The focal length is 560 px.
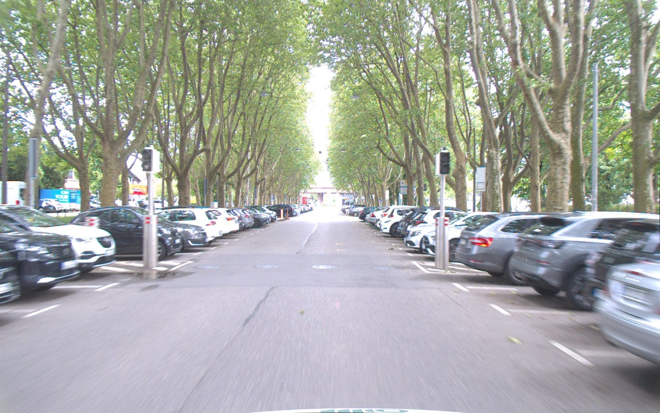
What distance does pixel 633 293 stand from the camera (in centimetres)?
510

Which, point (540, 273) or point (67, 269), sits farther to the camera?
point (67, 269)

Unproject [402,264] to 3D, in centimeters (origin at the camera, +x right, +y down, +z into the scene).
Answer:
(183, 158, 1513)

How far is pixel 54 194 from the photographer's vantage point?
67935 mm

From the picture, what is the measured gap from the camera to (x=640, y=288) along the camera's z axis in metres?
4.99

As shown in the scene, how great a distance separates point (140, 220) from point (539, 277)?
11555 mm

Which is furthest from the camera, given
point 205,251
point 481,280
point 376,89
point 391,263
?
point 376,89

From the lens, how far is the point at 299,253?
18.3 metres

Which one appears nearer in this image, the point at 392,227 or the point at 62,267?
the point at 62,267

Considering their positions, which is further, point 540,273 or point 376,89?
point 376,89

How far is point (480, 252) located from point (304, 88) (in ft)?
181

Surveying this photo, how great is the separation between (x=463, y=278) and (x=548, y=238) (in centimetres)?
336

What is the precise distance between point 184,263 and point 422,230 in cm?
809

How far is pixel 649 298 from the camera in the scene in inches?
190

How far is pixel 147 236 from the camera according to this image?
14320 mm

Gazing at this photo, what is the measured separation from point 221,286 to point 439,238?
20.2 ft

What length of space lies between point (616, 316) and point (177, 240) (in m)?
13.7

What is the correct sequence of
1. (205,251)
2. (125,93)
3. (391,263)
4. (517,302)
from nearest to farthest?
(517,302), (391,263), (205,251), (125,93)

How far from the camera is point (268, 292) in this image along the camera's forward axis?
987 cm

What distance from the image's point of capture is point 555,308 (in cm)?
876

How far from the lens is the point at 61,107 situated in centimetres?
4255

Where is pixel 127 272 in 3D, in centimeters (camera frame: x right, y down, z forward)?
(-497, 156, 1325)

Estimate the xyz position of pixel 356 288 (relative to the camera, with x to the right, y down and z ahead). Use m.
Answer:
(0.39, 1.52, 10.32)
